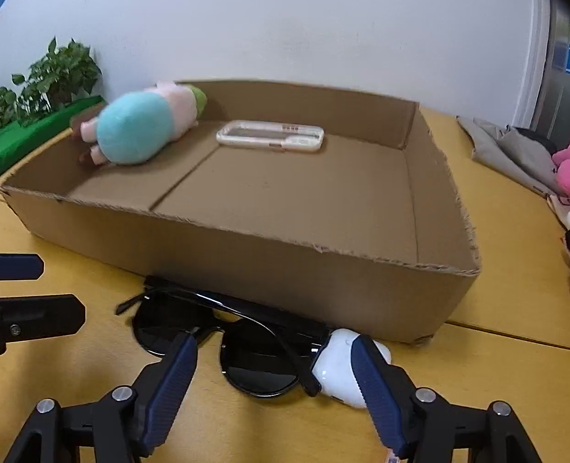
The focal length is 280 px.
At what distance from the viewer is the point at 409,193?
1.027ft

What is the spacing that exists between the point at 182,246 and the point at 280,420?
0.393 ft

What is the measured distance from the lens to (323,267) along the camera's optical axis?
13.3 centimetres

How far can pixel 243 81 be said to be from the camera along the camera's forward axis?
393 millimetres

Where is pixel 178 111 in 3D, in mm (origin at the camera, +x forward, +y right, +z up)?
(344, -142, 167)

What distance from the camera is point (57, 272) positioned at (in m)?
0.202

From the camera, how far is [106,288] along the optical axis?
7.65 inches

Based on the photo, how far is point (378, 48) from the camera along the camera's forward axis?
715 millimetres

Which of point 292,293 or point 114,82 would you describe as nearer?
point 292,293

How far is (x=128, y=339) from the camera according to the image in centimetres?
16.4

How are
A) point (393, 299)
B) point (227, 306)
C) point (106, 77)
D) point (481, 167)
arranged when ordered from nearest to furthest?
point (393, 299)
point (227, 306)
point (481, 167)
point (106, 77)

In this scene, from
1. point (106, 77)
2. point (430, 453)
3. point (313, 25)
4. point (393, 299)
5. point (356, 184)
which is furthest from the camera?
point (106, 77)

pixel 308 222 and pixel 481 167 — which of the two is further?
pixel 481 167

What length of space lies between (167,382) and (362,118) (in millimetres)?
414

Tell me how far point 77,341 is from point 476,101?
43.99 inches

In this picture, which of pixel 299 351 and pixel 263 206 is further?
pixel 263 206

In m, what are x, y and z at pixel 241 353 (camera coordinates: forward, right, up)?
(0.165, -0.027, -0.076)

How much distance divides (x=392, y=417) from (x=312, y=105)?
41.1 centimetres

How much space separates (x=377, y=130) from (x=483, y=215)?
0.206 metres

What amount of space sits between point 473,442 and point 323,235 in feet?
0.677

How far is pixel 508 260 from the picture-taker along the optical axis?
281 millimetres

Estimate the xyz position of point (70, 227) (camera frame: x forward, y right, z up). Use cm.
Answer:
(18.2, -17.2, 0.7)

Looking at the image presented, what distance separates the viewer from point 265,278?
5.98 inches
